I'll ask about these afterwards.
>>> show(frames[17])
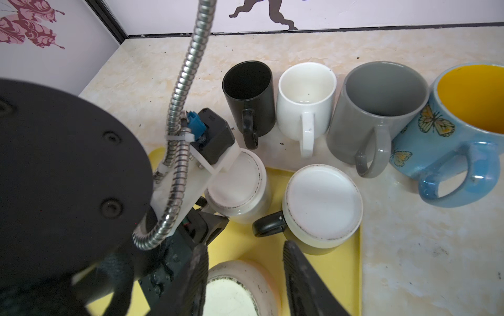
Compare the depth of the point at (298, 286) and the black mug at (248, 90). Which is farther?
the black mug at (248, 90)
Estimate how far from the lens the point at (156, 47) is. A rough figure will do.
571mm
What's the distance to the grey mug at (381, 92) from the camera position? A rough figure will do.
231mm
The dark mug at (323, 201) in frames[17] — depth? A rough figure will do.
164mm
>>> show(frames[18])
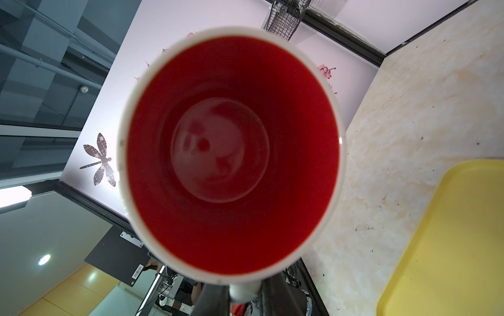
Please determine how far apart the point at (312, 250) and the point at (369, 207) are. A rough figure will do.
209mm
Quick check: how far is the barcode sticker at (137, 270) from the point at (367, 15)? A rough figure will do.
1297mm
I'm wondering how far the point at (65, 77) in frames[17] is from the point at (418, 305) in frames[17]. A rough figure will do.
924mm
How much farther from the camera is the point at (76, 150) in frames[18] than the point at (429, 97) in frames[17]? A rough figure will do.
551mm
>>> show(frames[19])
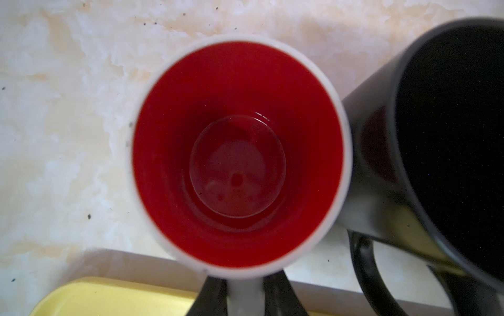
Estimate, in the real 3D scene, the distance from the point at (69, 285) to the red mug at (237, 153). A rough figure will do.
139mm
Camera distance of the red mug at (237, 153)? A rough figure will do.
134mm
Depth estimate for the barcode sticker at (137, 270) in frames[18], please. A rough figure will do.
787mm
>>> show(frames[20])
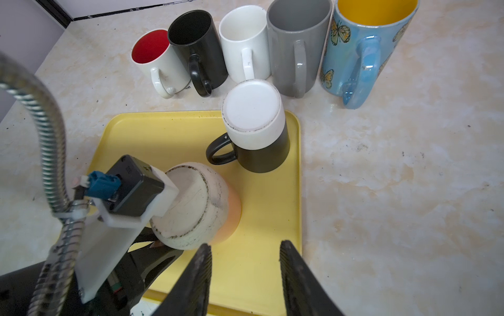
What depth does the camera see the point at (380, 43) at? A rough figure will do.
196mm
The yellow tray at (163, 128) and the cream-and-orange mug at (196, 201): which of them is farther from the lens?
the yellow tray
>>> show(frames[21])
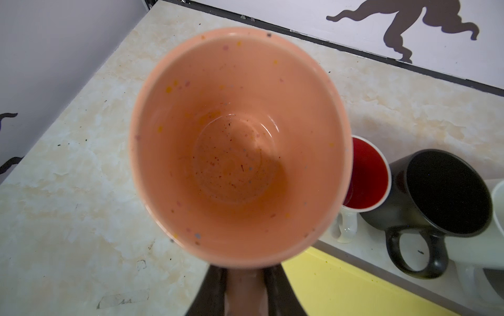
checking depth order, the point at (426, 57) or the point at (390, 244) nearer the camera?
the point at (390, 244)
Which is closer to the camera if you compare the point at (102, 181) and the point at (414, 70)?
the point at (102, 181)
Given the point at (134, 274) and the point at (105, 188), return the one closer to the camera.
the point at (134, 274)
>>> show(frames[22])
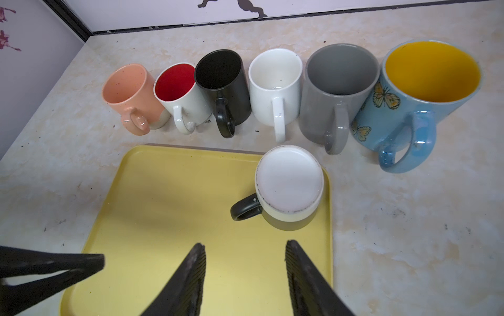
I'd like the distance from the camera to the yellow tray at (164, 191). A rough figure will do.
315mm
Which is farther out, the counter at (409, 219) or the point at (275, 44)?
the point at (275, 44)
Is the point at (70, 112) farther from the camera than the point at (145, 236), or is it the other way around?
the point at (70, 112)
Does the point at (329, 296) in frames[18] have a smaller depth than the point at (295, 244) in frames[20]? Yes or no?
no
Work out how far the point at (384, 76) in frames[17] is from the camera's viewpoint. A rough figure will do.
217mm
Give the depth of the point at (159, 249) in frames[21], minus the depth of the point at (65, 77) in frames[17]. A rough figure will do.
-305mm
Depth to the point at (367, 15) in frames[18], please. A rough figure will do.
591mm
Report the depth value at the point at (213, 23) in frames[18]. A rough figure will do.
709mm
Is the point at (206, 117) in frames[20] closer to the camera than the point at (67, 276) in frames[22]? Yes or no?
no
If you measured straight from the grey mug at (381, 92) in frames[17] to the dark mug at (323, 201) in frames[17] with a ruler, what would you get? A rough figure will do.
171mm
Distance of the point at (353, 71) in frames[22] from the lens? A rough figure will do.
233mm
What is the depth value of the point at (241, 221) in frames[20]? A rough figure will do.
249mm
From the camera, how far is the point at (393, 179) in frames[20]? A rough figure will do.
232mm
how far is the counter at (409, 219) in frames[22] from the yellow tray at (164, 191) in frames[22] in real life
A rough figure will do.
369mm
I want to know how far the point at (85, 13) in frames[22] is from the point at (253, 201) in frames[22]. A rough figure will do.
813mm
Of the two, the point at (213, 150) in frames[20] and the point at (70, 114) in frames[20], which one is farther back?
the point at (70, 114) in frames[20]
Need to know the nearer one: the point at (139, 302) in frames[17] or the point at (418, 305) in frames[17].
the point at (418, 305) in frames[17]
